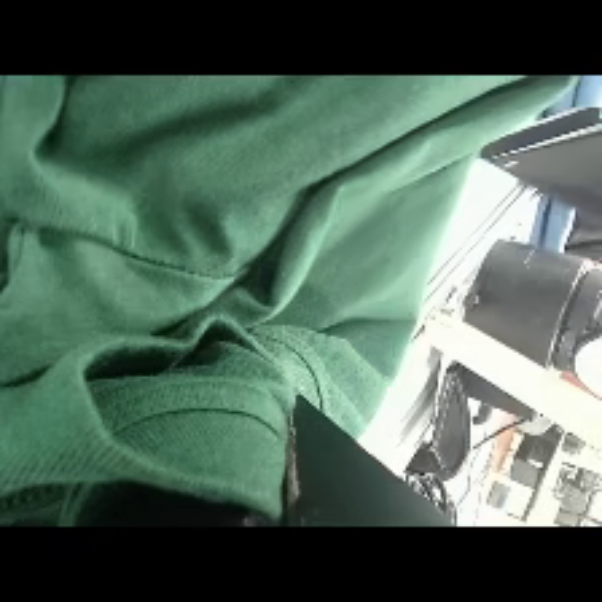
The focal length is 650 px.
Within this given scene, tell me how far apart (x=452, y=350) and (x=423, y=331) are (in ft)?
0.09

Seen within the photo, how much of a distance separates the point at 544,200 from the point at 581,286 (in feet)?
0.72

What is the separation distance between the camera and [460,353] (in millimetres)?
458

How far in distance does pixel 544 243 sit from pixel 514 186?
0.516ft

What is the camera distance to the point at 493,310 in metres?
0.53

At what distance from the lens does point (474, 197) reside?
0.49 metres

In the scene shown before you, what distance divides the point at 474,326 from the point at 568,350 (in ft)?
0.25

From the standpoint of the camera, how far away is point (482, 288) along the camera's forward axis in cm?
53.9

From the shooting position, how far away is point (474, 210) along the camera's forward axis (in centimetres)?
49.9

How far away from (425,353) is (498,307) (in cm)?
7.2

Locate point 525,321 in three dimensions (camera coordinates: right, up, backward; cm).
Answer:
(19.2, -0.8, -50.6)

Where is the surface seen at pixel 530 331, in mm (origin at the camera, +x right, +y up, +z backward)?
(195, -16, -504)

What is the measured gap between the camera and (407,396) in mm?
502

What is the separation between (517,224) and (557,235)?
10.2 centimetres

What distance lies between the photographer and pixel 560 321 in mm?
486

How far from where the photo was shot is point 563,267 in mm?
506

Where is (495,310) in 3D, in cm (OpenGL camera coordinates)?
(17.4, 0.1, -52.2)

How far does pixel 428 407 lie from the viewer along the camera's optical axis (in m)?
0.56
